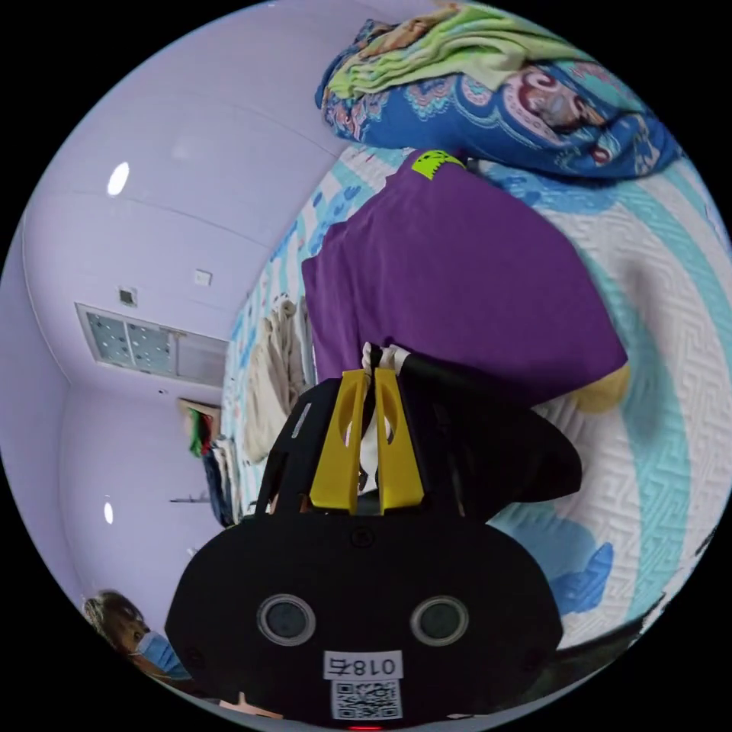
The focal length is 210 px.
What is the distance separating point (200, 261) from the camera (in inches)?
29.81

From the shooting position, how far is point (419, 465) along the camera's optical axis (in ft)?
0.23

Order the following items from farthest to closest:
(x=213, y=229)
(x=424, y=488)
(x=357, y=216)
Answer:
(x=213, y=229)
(x=357, y=216)
(x=424, y=488)

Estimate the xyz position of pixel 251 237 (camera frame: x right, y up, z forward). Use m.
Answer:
(-0.507, 0.593, 0.753)

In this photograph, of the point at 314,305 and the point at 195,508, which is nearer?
the point at 314,305

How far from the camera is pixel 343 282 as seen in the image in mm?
221

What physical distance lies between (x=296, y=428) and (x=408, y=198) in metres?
0.21

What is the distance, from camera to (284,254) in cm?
68.9

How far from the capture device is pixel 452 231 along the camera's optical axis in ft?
0.41

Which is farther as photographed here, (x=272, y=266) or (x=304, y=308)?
(x=272, y=266)

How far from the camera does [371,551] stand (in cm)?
4.1

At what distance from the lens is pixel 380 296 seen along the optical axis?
174 mm

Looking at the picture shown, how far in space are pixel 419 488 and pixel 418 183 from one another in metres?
0.23

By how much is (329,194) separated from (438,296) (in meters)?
0.63

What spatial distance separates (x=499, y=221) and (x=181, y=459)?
2.87m

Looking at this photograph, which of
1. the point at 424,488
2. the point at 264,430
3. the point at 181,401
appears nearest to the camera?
the point at 424,488

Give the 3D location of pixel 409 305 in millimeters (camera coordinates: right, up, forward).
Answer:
(31, 49, 149)

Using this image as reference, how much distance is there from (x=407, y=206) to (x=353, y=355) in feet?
0.49

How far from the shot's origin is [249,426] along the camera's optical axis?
1.274ft

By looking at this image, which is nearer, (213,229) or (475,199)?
(475,199)

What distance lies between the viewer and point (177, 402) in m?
1.77

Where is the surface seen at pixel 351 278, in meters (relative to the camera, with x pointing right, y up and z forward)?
(-0.016, 0.098, 0.211)

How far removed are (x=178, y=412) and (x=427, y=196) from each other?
2901mm
